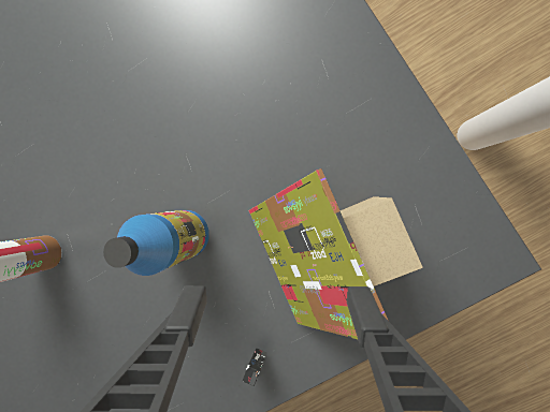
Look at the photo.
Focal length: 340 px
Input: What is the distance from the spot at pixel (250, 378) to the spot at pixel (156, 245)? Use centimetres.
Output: ~21 cm
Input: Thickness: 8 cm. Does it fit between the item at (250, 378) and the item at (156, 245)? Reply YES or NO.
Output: YES
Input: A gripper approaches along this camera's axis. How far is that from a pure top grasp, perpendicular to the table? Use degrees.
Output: ~9°
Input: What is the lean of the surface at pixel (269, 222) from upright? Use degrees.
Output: ~34°
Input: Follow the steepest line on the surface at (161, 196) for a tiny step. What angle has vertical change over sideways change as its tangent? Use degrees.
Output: ~0°
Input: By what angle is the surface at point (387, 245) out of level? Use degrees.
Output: ~0°
